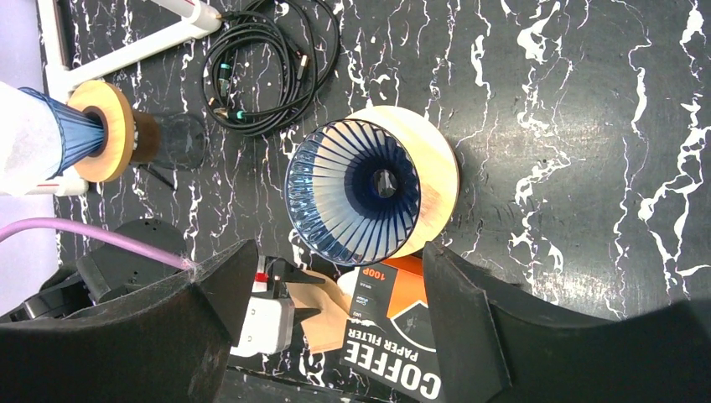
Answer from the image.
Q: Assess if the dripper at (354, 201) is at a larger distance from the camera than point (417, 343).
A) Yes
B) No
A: B) No
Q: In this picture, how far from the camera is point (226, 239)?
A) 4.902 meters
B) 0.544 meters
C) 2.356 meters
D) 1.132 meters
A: B) 0.544 meters
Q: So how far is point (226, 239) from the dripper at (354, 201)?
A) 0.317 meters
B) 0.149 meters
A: A) 0.317 meters
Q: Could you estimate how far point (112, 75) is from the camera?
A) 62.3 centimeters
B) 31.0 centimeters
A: A) 62.3 centimeters
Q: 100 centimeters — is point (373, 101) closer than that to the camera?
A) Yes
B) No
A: A) Yes
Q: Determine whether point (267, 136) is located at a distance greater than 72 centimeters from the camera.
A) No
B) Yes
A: A) No
